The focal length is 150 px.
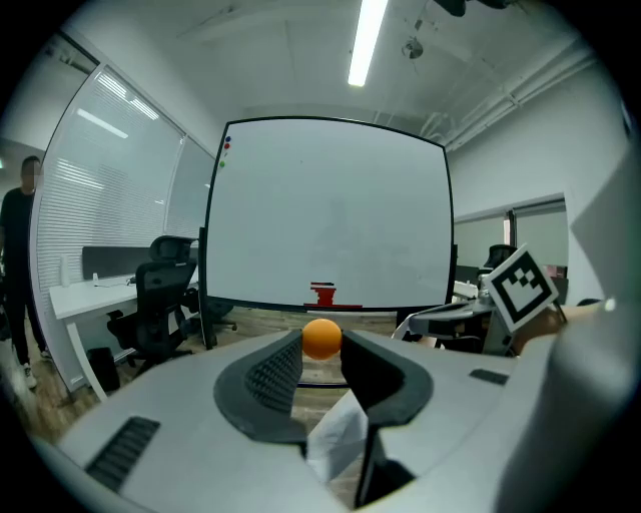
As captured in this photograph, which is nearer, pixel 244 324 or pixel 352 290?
pixel 352 290

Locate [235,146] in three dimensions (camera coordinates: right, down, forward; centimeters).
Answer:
(-39.9, -52.1, 57.3)

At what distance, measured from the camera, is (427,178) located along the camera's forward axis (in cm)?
61.4

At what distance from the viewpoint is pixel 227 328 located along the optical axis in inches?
68.73

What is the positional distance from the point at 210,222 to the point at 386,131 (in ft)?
3.115

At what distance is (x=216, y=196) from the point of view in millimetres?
578

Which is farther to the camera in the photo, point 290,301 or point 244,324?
point 244,324

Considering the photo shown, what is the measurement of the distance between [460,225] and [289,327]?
313.5cm

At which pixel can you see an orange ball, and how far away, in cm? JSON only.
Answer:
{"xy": [321, 338], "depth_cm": 10.5}

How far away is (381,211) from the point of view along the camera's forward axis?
1.998ft

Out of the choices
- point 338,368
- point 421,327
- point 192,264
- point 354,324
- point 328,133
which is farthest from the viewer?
point 354,324

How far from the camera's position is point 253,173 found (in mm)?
583

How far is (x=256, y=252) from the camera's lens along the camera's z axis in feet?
1.946

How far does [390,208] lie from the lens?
61.0 centimetres

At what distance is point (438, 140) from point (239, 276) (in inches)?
125.43

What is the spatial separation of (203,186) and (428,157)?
2552 millimetres

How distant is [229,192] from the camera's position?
1.905ft

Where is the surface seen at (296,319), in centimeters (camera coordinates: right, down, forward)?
(-35.3, 97.7, 222.5)
